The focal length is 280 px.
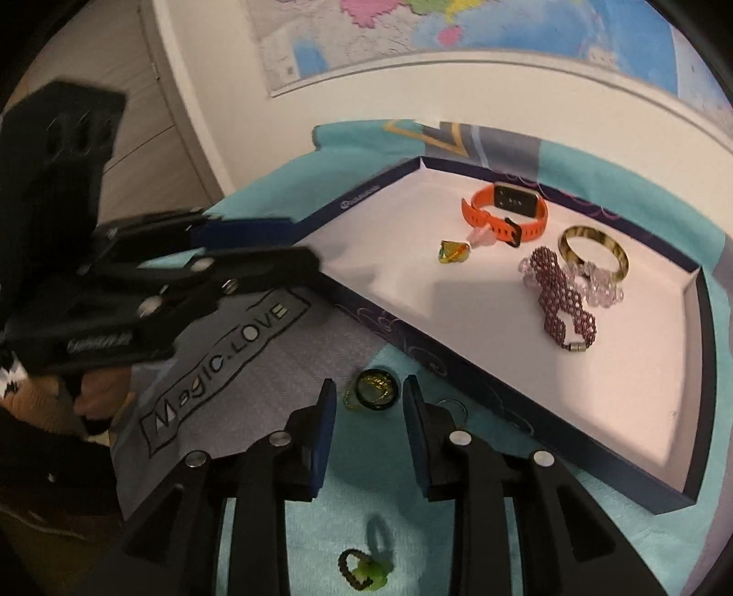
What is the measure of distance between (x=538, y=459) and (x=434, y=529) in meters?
0.060

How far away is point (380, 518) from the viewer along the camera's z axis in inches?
3.86

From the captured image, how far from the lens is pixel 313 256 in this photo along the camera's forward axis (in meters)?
0.114

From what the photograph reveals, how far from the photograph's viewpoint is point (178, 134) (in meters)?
0.852

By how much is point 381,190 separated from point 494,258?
0.418 ft

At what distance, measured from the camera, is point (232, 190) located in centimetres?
117.8

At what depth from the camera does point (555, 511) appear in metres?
0.043

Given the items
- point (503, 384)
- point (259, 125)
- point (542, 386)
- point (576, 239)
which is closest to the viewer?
point (503, 384)

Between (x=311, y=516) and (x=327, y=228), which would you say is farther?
(x=327, y=228)

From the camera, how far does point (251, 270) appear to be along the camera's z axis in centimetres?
10.0

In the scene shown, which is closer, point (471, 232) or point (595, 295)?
point (595, 295)

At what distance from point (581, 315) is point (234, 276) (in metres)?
0.176

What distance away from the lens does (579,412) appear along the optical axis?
103 millimetres

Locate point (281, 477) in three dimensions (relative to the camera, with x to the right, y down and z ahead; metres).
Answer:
(-0.023, 0.043, 0.064)

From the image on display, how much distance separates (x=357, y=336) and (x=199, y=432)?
117mm

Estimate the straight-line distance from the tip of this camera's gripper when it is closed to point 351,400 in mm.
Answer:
15

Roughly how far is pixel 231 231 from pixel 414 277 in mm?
117

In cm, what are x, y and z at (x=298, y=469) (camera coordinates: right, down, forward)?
(-1.9, 4.2, 6.8)

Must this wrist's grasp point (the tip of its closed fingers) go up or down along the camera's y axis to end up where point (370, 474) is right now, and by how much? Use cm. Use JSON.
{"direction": "down", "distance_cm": 3.4}

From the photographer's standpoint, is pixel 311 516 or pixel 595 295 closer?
pixel 311 516

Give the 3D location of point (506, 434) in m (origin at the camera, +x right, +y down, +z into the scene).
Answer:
(0.063, 0.053, 0.109)

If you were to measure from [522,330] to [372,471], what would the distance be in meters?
0.108

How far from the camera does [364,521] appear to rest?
9.8 centimetres

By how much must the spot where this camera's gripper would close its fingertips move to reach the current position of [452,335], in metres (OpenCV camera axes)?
(0.045, -0.027, 0.020)

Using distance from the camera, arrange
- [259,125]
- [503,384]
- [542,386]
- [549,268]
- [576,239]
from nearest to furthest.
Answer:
[503,384]
[542,386]
[549,268]
[576,239]
[259,125]

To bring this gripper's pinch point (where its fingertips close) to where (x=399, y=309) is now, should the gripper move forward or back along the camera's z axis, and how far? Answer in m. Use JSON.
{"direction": "forward", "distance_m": 0.039}

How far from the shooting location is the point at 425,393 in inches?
5.24
